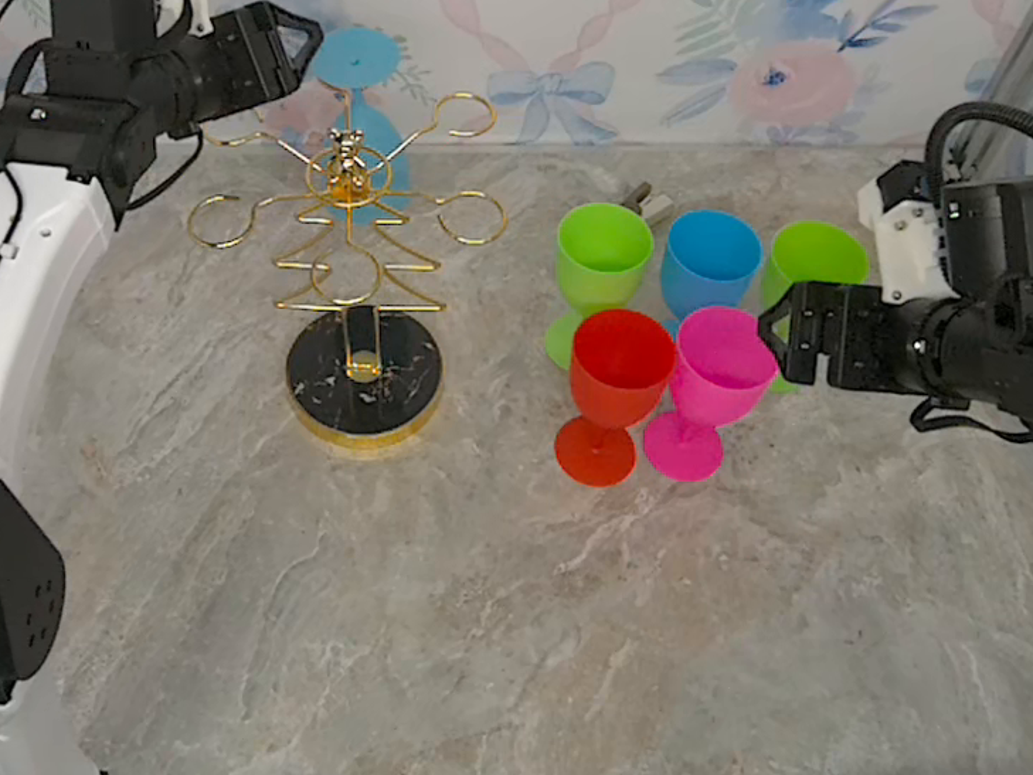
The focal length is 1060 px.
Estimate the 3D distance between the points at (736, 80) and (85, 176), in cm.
85.2
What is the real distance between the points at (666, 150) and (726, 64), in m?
0.122
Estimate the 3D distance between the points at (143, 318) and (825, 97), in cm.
80.4
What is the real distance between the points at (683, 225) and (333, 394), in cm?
36.0
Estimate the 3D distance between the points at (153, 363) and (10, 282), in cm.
53.1
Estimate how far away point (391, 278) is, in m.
0.907
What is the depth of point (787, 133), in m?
1.265
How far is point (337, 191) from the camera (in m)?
0.808
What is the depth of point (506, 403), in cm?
102.7
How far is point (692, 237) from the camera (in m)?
0.952
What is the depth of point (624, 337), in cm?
87.3
